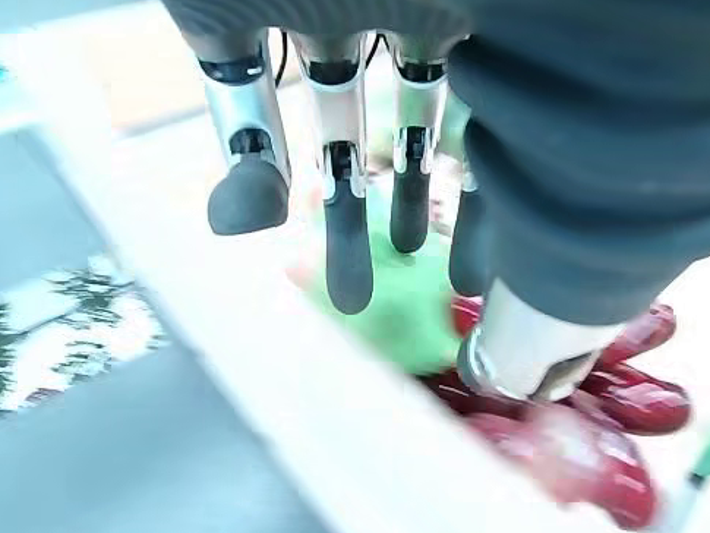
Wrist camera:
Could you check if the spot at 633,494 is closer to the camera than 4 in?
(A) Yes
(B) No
(B)
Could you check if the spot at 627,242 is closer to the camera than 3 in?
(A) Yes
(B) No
(A)
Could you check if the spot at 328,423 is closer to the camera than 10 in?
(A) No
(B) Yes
(B)
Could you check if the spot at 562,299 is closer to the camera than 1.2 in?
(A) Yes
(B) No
(B)
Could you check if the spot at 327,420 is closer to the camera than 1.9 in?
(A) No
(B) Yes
(A)
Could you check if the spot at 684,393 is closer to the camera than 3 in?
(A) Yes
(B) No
(B)
